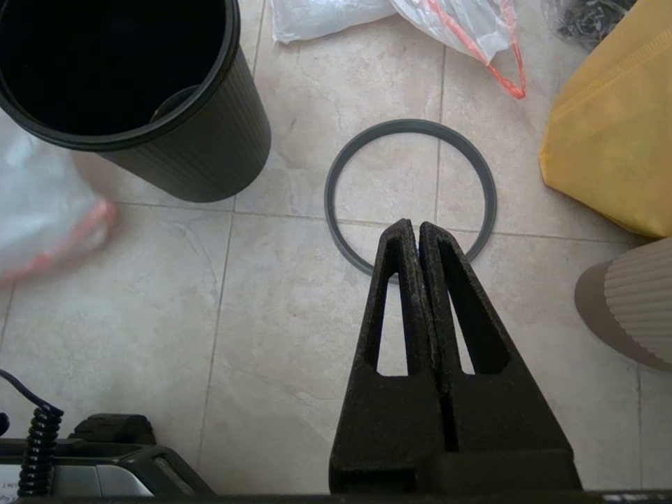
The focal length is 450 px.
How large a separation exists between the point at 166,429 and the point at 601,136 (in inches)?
27.81

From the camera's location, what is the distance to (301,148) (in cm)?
70.2

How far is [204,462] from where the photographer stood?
0.635 m

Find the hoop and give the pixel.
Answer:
(412, 126)

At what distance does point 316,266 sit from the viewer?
26.31 inches

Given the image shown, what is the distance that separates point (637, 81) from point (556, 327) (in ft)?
1.113

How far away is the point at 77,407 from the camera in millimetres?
664

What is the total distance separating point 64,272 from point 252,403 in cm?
34.3

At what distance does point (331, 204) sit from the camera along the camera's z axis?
2.224ft

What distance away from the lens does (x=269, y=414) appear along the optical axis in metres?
0.637

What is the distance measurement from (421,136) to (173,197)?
15.43 inches

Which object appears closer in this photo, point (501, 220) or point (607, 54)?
point (607, 54)

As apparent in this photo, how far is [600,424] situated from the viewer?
58.9 centimetres

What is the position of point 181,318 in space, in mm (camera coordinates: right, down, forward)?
(-222, 97, 674)

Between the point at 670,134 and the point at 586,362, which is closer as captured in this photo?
the point at 670,134

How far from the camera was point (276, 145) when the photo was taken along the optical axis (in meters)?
0.706

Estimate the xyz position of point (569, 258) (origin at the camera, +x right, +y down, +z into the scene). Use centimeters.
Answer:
(34.9, 1.0, 63.2)

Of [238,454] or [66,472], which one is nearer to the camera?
[66,472]
